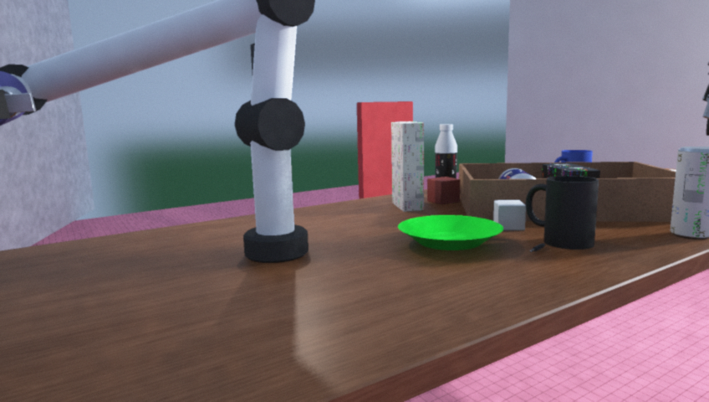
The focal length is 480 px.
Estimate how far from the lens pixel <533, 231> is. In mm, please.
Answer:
786 millimetres
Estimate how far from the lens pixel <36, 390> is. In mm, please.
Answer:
365 millimetres
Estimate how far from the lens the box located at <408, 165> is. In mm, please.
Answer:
948 millimetres
